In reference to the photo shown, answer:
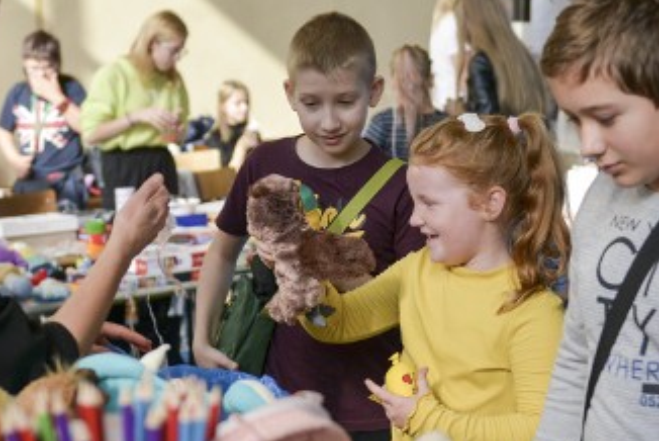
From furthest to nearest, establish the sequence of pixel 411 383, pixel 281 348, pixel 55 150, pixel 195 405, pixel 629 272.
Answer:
1. pixel 55 150
2. pixel 281 348
3. pixel 411 383
4. pixel 629 272
5. pixel 195 405

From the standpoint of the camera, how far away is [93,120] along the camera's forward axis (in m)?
6.18

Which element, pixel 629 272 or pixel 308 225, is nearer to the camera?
pixel 629 272

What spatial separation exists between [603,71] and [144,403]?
776 mm

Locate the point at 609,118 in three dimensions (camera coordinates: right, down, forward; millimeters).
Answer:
(327, -119, 1597)

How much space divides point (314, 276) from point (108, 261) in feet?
1.95

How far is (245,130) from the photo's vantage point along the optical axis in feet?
28.0

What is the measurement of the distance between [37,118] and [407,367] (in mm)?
5575

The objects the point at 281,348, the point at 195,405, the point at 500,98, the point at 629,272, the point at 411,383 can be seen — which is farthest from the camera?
the point at 500,98

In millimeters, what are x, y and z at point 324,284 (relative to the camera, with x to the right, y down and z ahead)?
(-9, 113, 2404)

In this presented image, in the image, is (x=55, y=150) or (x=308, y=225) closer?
(x=308, y=225)

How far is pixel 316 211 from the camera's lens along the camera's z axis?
8.84 ft

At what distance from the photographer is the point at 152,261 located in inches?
165

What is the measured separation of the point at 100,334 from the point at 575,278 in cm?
71

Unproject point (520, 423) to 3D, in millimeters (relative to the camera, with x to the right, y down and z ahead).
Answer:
(285, 303, 2011)

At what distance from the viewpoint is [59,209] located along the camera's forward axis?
20.1ft

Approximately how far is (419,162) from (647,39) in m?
0.71

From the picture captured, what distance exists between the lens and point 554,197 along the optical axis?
7.18 feet

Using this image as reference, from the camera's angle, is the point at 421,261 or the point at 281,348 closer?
the point at 421,261

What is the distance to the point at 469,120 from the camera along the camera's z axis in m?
2.20

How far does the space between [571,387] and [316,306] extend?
70 cm

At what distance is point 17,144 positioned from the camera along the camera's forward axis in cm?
763

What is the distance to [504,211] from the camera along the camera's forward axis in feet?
7.20
